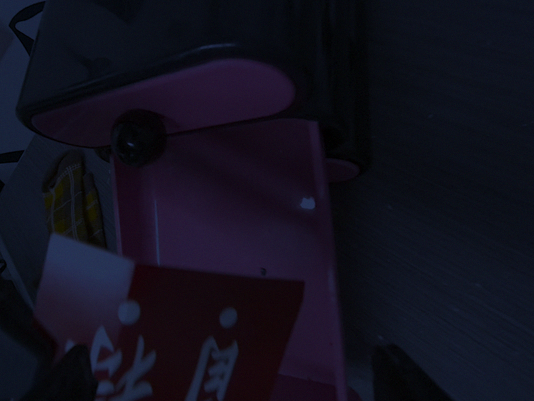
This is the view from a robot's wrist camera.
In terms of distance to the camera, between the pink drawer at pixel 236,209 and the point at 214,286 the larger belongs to the pink drawer at pixel 236,209.
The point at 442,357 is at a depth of 242 millimeters.
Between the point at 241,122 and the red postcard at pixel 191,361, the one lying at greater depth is the point at 241,122.
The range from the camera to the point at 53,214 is 445 millimeters.
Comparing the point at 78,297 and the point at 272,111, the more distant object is the point at 272,111.
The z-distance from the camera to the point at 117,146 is 180 millimeters.
